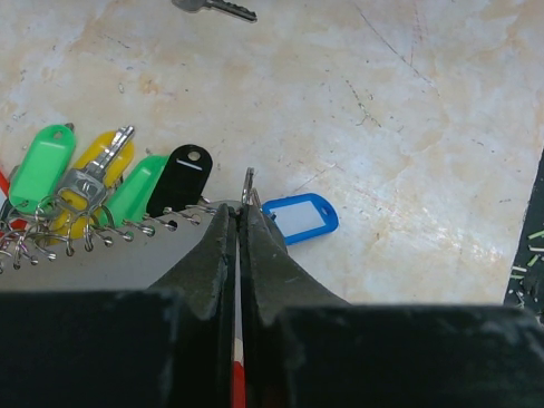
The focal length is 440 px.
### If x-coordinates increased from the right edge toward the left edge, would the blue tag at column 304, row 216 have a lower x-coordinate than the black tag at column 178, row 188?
yes

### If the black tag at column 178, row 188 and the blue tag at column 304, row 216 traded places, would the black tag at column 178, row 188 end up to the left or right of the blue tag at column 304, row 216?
right

